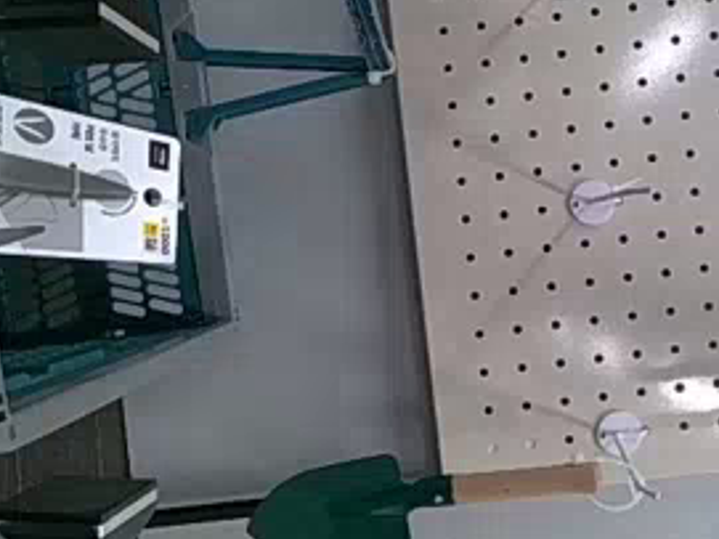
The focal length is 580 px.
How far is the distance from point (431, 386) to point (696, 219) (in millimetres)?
243

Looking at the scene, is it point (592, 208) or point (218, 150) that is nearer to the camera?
point (592, 208)

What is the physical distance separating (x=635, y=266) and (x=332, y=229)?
0.784ft

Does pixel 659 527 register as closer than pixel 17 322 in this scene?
No

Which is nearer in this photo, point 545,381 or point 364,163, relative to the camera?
point 545,381

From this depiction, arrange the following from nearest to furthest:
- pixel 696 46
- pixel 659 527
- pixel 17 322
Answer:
pixel 17 322 → pixel 696 46 → pixel 659 527

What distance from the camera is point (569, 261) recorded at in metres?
0.42

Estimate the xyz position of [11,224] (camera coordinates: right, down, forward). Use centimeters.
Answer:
(-15.7, -2.1, 28.5)

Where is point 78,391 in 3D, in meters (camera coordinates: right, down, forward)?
(-0.093, 0.041, 0.206)

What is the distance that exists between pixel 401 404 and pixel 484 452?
0.253ft

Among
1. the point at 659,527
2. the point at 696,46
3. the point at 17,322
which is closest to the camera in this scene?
the point at 17,322

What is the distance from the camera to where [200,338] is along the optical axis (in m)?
0.30

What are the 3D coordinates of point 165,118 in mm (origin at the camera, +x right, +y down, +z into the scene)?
(-112, -89, 355)

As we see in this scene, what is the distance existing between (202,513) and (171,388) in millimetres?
104

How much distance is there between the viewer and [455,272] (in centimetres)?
43.0

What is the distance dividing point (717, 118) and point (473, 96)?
18.5 cm

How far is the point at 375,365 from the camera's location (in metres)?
0.47

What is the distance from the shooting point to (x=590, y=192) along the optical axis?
41.2cm

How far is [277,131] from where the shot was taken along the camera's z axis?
48.5cm

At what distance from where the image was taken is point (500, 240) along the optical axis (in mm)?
425

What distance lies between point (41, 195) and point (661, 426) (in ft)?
1.38

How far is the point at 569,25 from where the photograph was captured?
41.7 centimetres

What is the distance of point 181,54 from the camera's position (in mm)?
350
